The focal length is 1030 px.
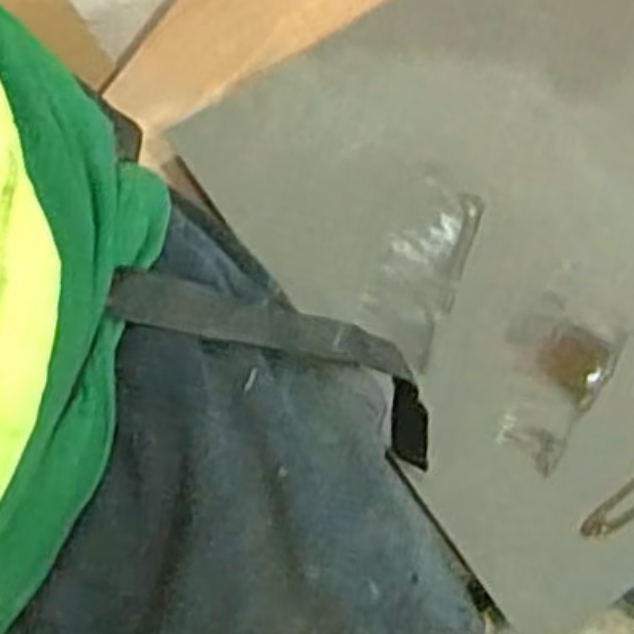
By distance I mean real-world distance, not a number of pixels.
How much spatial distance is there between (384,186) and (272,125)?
78 millimetres

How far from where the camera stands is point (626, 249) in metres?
0.627

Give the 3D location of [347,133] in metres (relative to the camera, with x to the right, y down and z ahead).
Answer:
(0.019, -0.113, 0.640)

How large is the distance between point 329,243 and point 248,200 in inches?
2.19

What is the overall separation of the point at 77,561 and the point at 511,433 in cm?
28.0

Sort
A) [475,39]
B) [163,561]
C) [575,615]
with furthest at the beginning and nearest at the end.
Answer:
[475,39], [575,615], [163,561]

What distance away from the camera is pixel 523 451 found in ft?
1.964

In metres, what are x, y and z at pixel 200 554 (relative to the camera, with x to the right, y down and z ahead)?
(-0.050, 0.101, 0.434)

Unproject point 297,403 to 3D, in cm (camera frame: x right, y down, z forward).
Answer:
(-0.9, 4.0, 46.8)

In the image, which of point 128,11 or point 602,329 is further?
point 128,11

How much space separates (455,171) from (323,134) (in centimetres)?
8.5

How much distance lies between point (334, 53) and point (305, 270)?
144 mm

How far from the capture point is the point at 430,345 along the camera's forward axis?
613 millimetres

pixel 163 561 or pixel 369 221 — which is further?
pixel 369 221

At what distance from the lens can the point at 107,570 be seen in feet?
1.398

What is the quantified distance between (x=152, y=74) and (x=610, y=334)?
1.086ft

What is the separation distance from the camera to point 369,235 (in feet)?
2.043

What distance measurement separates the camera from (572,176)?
2.089 feet

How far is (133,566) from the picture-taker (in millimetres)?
429

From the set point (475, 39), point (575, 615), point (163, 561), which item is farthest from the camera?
point (475, 39)

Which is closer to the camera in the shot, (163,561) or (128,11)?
(163,561)

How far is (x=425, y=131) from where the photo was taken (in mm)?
643

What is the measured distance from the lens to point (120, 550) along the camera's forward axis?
0.429m
